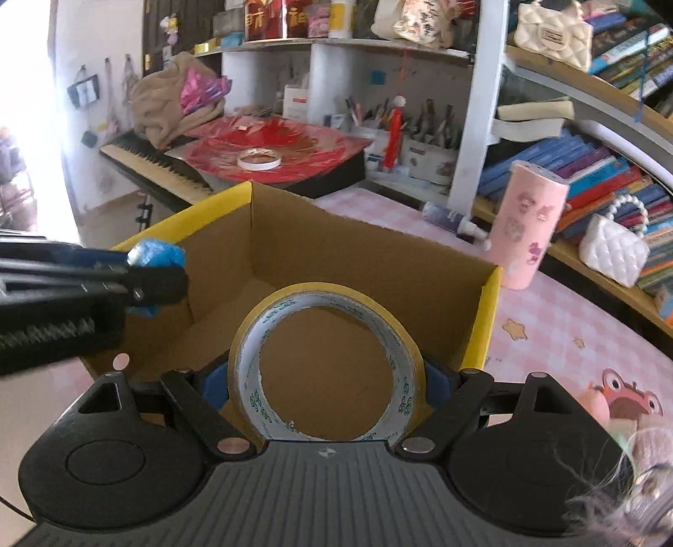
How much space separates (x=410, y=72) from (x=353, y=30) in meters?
0.22

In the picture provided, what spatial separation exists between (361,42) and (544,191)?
482 millimetres

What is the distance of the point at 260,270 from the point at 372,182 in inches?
15.62

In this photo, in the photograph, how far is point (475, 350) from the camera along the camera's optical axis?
0.15 metres

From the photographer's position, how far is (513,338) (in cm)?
30.8

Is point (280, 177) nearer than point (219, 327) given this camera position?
No

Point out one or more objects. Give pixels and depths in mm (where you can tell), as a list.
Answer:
- pink frog toy (623, 400)
- pink checked table (547, 320): 335 mm
- small tube (446, 217): 484 mm

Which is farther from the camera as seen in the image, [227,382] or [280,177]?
[280,177]

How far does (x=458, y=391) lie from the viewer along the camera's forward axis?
7.7 cm

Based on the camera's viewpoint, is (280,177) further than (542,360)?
Yes

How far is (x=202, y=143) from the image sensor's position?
605 mm

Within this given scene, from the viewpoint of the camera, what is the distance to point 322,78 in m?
0.65

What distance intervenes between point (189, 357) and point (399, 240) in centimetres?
21.3

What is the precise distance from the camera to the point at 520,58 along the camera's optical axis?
1.051 feet

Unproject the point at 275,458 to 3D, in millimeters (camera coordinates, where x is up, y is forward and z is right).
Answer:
(-34, 52, -9)

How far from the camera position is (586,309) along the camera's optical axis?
0.36 m

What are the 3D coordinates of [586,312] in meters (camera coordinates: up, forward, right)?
(-0.050, 0.351, 0.398)

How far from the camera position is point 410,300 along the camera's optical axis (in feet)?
0.87
